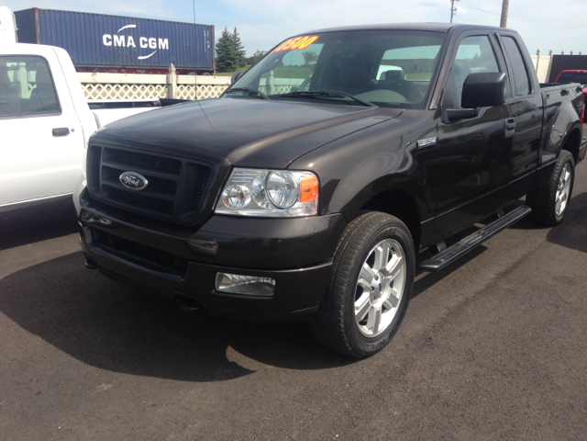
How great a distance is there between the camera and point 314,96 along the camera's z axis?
144 inches

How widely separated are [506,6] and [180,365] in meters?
27.0

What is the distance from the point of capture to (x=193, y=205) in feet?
8.43

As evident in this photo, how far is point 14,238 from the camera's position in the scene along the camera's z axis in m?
5.18

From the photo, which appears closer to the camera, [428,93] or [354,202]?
[354,202]

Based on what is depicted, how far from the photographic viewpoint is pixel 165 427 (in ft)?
7.87

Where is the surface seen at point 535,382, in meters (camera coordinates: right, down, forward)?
(1.27, 0.85, 2.79)

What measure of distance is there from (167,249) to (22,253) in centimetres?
281

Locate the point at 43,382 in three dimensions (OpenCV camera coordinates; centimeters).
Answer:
(-129, 83, 273)

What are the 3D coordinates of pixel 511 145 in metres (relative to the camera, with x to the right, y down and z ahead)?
(1.72, -0.59, 4.18)

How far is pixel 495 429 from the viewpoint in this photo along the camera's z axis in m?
2.41

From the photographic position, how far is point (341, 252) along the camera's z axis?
2.65m

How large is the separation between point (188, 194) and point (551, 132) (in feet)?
12.7

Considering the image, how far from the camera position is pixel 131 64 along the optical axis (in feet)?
88.5

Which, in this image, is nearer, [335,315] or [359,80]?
[335,315]

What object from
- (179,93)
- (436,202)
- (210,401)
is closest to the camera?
(210,401)

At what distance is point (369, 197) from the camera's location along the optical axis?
2.78 m

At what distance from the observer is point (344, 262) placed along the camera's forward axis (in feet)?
8.68

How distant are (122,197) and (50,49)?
3.08 metres

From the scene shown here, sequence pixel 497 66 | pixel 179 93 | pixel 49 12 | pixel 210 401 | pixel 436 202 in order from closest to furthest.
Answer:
1. pixel 210 401
2. pixel 436 202
3. pixel 497 66
4. pixel 179 93
5. pixel 49 12

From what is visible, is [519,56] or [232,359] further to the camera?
[519,56]

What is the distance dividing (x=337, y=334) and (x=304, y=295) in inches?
13.7

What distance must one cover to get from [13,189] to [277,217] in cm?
330
